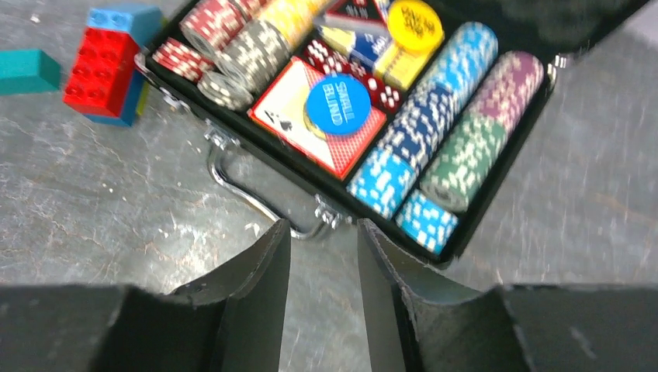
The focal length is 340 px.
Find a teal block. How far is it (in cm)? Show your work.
Location: (30, 71)
Endpoints: (30, 49), (30, 92)
Apparent size = 92 - 49 = 43 px
Physical size ≈ 3.5 cm
Depth = focal length * physical size / apparent size = 340 * 3.5 / 43 = 27.7 cm
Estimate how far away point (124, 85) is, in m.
0.260
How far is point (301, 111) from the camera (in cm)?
26.9
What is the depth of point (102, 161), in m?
0.280
